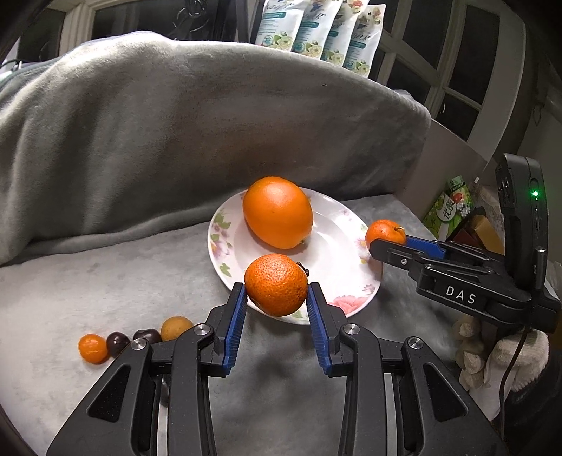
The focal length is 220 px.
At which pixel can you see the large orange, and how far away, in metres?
(277, 212), 0.194 metres

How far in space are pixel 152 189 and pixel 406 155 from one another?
15.72 inches

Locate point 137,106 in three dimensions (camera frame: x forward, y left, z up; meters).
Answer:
(0.126, 0.113, 0.103)

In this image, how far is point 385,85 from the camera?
0.98 meters

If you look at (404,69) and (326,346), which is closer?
(326,346)

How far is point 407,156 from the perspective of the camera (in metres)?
0.33

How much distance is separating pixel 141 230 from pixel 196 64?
18.0cm

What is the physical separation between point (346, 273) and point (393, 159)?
0.24 meters

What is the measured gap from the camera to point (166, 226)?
0.22m

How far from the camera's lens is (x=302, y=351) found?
15.9 cm

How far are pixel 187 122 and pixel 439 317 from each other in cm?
34.3

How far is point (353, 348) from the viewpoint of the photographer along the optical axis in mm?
69

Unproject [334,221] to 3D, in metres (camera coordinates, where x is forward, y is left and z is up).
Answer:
(0.260, -0.072, 0.014)

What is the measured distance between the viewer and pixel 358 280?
0.20m

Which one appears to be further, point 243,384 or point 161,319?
point 161,319

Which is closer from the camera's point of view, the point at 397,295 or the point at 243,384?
the point at 243,384

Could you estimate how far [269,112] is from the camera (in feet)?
0.62

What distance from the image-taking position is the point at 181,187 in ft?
0.67
